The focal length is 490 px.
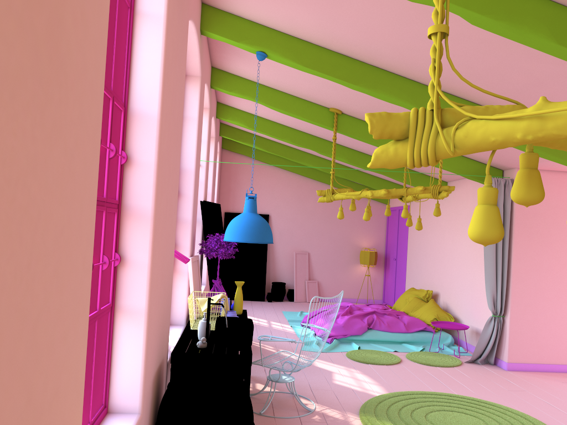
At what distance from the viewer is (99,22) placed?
162 cm

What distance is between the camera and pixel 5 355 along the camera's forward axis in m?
1.08

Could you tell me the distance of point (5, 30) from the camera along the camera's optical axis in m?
0.99

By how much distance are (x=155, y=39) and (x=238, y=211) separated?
387 inches

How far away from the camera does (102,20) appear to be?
5.41 ft

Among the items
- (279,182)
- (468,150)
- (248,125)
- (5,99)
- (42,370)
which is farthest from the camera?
(279,182)

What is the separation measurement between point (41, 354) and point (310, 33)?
4.36m

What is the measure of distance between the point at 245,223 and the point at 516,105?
11.7 feet

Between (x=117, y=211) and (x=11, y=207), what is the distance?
6.04 feet

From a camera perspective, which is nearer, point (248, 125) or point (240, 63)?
point (240, 63)

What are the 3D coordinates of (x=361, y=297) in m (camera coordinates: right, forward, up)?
(2.08, 13.02, -2.12)

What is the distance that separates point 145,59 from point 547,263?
650 cm

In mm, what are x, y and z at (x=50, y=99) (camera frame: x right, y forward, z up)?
(-590, 1242, 299)

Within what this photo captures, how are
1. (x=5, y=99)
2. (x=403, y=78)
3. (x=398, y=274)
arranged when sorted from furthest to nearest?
(x=398, y=274), (x=403, y=78), (x=5, y=99)

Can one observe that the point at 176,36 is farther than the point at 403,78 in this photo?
No

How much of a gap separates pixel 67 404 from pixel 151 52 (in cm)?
214

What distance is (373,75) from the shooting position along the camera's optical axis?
5209 millimetres

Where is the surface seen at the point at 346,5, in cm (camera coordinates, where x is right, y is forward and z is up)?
(53, 418, 181)

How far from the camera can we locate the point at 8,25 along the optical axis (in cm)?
100

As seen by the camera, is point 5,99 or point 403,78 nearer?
point 5,99

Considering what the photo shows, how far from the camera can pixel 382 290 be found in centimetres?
1307

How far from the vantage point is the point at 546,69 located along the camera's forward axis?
4.15 metres

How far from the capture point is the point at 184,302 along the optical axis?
5501 mm
